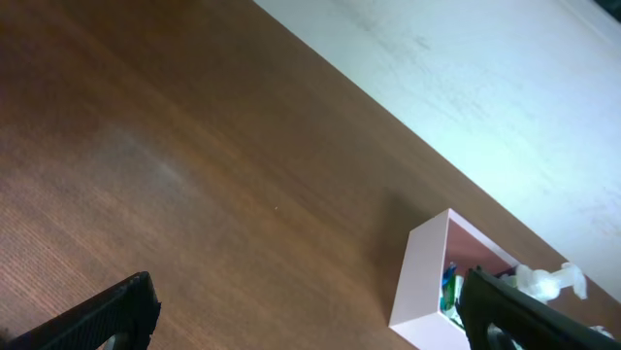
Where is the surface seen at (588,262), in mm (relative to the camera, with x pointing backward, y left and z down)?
(-784, -698, 218)

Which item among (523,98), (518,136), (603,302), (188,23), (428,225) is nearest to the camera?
(428,225)

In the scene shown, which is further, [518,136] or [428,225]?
[518,136]

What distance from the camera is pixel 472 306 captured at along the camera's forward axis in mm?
89

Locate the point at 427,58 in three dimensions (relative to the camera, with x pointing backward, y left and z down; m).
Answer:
(-0.691, -0.256, -0.257)

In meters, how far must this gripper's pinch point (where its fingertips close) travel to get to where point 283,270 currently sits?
0.324

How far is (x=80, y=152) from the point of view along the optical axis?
359 mm

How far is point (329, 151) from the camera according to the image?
0.580 meters

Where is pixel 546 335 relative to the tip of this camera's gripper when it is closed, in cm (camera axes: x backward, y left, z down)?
(3.3, -4.8, -0.2)

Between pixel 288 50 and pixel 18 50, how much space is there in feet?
1.509

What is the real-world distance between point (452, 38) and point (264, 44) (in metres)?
0.394

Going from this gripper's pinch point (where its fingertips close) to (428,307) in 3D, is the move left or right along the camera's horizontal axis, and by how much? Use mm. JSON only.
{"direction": "right", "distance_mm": 146}

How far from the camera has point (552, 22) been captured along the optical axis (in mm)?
570

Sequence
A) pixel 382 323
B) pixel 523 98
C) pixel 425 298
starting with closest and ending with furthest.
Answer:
pixel 425 298 < pixel 382 323 < pixel 523 98

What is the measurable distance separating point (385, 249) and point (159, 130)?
384 mm

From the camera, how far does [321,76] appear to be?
2.329ft

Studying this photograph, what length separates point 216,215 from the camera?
0.401m

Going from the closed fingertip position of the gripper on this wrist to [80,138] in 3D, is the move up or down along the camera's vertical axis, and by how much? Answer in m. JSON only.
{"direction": "up", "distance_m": 0.077}

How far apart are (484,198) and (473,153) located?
0.118 meters

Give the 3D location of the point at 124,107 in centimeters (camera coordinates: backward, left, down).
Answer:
(-41.9, 25.0, -9.1)

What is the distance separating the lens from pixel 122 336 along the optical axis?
81mm

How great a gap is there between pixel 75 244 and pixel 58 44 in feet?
0.956

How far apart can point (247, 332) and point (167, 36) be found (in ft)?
1.596

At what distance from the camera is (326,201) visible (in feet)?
1.661

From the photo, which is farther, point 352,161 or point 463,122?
point 463,122

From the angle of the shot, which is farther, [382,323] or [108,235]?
[382,323]

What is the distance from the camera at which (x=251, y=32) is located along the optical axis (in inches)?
26.33
